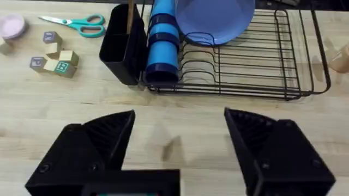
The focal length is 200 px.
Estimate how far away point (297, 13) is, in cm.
58.3
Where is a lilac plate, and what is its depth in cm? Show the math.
Pixel: (218, 19)
Opposite edges: (177, 22), (249, 22)
Size in the image = 249 - 177 = 72 px
True size ≈ 17.0 cm
Distance from the camera = focal length * true size / size in the image = 200 * 17.0 / 72 = 47.2 cm
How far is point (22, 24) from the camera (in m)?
0.56
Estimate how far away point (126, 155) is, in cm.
44.3
